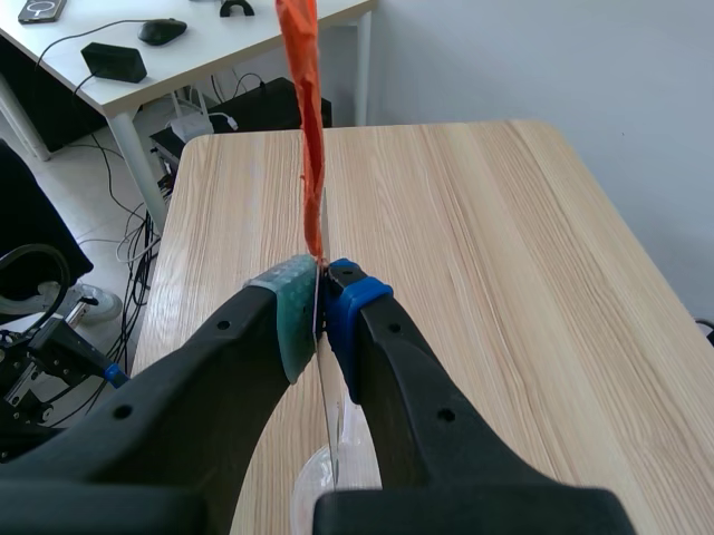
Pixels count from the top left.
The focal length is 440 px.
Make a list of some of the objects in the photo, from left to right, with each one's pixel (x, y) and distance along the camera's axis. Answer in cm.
- black box: [122, 64], 76.8 cm
- black computer mouse: [157, 32], 87.7 cm
- white power adapter: [187, 127], 112.9 cm
- white desk: [211, 44], 89.3 cm

